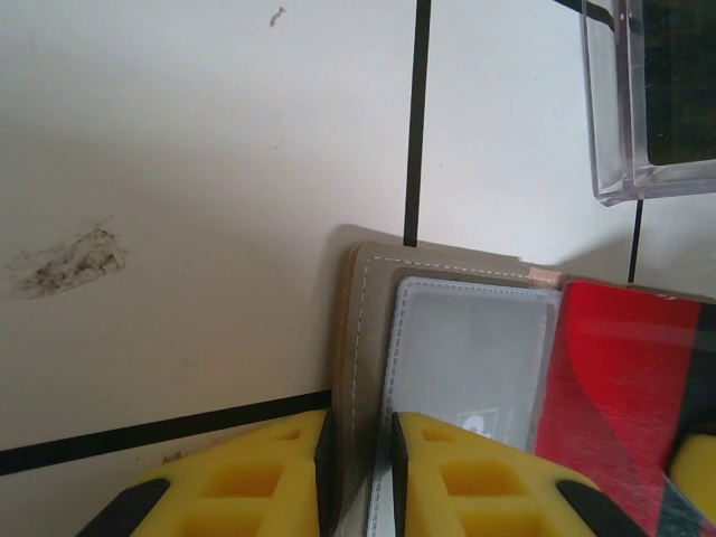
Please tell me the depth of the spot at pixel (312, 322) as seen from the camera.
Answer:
90 millimetres.
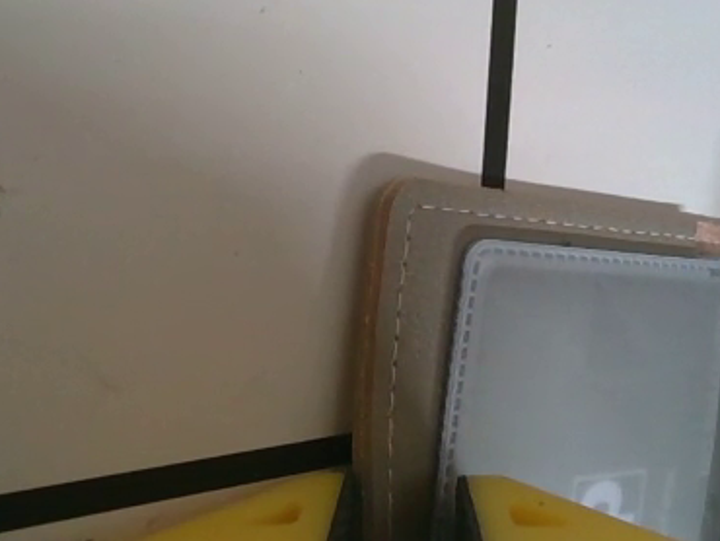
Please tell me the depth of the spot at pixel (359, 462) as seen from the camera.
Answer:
93 millimetres.
